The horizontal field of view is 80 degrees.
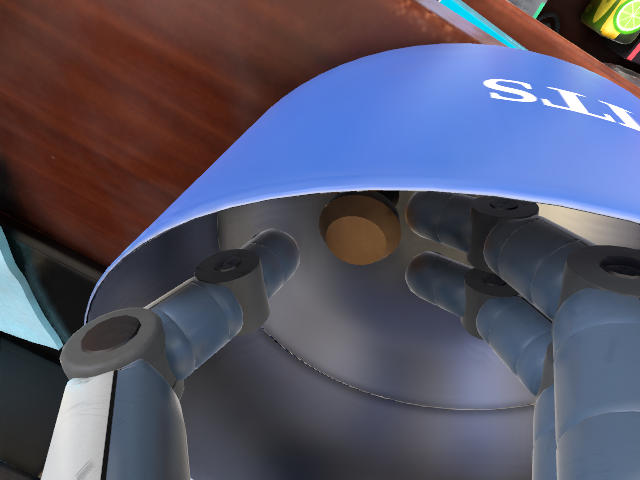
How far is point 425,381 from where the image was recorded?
0.211m

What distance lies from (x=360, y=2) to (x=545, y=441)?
0.118 metres

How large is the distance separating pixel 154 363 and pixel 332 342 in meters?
0.139

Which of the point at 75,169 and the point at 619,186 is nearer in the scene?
the point at 619,186

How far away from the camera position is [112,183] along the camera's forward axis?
0.185 metres

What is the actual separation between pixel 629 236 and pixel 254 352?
17.3 cm

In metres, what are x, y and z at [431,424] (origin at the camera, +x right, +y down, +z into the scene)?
(0.063, 0.104, 0.216)

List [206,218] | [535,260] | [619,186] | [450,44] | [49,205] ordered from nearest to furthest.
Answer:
[619,186], [535,260], [450,44], [206,218], [49,205]

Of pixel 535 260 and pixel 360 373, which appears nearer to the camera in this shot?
pixel 535 260

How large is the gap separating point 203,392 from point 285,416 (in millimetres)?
52

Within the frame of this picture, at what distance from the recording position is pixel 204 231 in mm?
165

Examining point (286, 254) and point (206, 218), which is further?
point (206, 218)

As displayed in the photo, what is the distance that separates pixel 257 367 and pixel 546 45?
0.256m

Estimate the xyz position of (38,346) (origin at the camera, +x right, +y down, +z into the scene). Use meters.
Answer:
(-0.222, 0.084, 0.302)

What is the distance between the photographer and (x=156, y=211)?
0.189 meters

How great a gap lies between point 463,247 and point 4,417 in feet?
1.088

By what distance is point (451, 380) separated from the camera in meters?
0.204

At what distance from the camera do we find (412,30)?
113 mm

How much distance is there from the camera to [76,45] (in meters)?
0.144

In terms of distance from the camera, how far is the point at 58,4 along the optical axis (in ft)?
0.447

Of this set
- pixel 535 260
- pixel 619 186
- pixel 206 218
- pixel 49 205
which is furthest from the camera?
pixel 49 205

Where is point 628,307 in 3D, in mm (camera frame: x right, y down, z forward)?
(47, 10, 59)

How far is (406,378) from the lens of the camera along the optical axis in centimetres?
21.3
